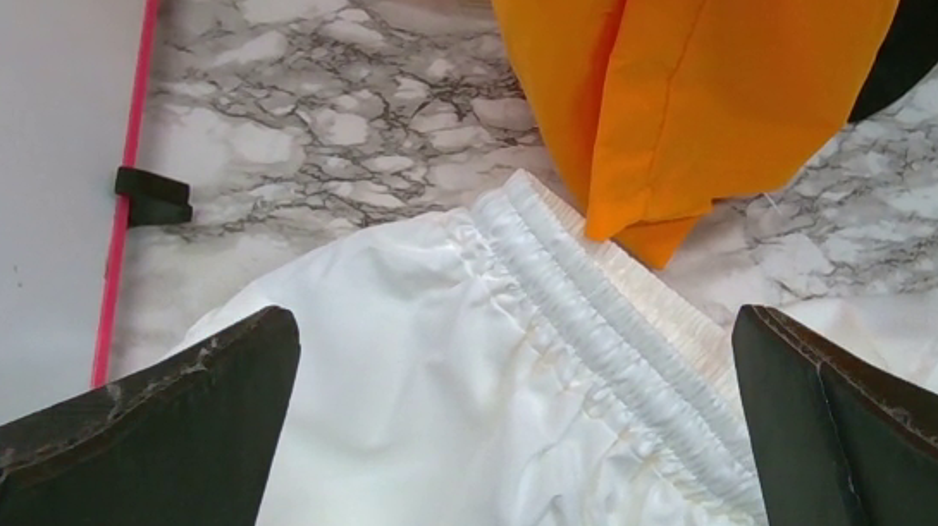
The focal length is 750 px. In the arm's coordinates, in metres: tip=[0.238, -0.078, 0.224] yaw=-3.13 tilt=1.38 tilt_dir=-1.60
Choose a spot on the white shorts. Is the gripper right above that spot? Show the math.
White shorts: pixel (510, 490)
Going straight down, the gripper lands at: (446, 478)
Offset right in the image ≈ 0.022 m
Offset up in the image ≈ -0.007 m
Image right, in the arm's axes = (cos(yaw), sin(yaw)) = (cos(-3.13), sin(-3.13)) = (-1.000, -0.012)
Image up, in the arm's axes = (-sin(yaw), cos(yaw)) = (0.012, -1.000)
Move = offset right × image right + offset up × image up = 0.022 × (-1.000, -0.012) + (-0.007) × (0.012, -1.000) = (-0.022, 0.007) m
Target = tip + move = (0.238, -0.078) + (-0.022, 0.007) = (0.216, -0.071) m
Length of the move = √((-0.022)² + 0.007²) = 0.023 m
Lined up (within 0.02 m)? 0.023 ≥ 0.02, so no
